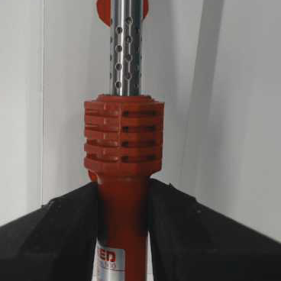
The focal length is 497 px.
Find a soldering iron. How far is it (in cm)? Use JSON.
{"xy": [121, 232], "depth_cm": 15.5}
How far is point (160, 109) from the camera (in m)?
0.151
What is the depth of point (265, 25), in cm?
20.8
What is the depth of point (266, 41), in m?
0.211
